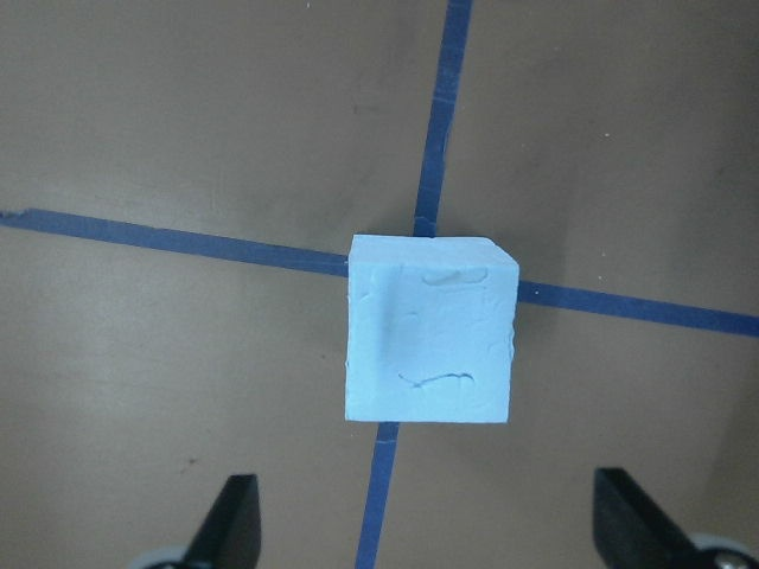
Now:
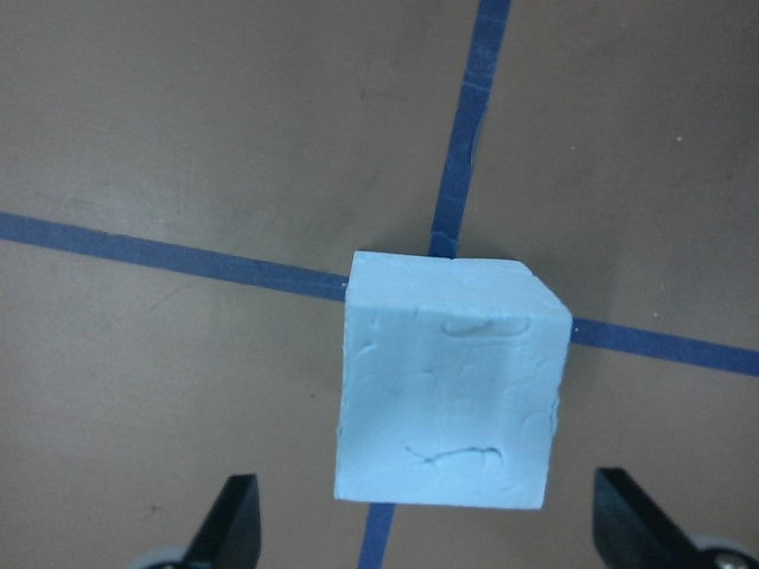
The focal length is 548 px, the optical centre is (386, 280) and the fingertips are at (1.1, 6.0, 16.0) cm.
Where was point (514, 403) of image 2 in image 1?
[480, 336]
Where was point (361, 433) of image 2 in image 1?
[364, 364]
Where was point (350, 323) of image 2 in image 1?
[352, 277]
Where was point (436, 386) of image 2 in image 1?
[420, 325]
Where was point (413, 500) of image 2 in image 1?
[406, 419]
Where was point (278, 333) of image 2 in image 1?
[293, 305]
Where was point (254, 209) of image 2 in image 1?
[271, 203]
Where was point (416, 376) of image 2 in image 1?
[405, 317]
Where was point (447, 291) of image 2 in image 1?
[426, 254]
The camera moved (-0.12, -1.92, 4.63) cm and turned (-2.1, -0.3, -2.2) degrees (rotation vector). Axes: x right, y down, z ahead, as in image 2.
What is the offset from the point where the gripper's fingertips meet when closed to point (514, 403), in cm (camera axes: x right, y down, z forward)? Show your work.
Same point in image 1: (480, 336)
Lens distortion: small
With the camera's turn undone = (480, 336) rotated by (2.1, 0.3, 2.2) degrees = (481, 319)
Shift in y = 319 − 403 = -84 px
Pixels from centre = 319 − 280 = 39 px
Depth = (focal length × move down − pixels from centre × move ahead) ÷ shift = (548 × (-1.92) − 39 × 4.63) ÷ (-84) = (-1052.16 − 180.57) ÷ (-84) = -1232.73 ÷ (-84) = 14.7 cm
Right of the camera = (x − centre x) × depth ÷ focal length = (514 − 386) × 14.7 ÷ 548 = 3.4 cm
Down from the camera = (y − centre y) × depth ÷ focal length = (403 − 280) × 14.7 ÷ 548 = 3.3 cm
From the fingertips = (right, down, depth) − fingertips = (3.4, 3.3, 14.7) − (1.1, 6.0, 16.0) = (2.3, -2.7, -1.3) cm
Would closing now pinch that exact spot? no
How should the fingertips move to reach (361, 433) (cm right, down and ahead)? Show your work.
Same point in image 1: (364, 364)
Lens distortion: small
With the camera's turn undone = (364, 364) rotated by (2.1, 0.3, 2.2) degrees = (364, 343)
Shift in y = 343 − 433 = -90 px
Pixels from centre = 343 − 280 = 63 px
Depth = (focal length × move down − pixels from centre × move ahead) ÷ shift = (548 × (-1.92) − 63 × 4.63) ÷ (-90) = (-1052.16 − 291.69) ÷ (-90) = -1343.85 ÷ (-90) = 14.9 cm
Right of the camera = (x − centre x) × depth ÷ focal length = (361 − 386) × 14.9 ÷ 548 = -0.7 cm
Down from the camera = (y − centre y) × depth ÷ focal length = (433 − 280) × 14.9 ÷ 548 = 4.2 cm
From the fingertips = (right, down, depth) − fingertips = (-0.7, 4.2, 14.9) − (1.1, 6.0, 16.0) = (-1.8, -1.8, -1.1) cm
Would closing now pinch that exact spot? no
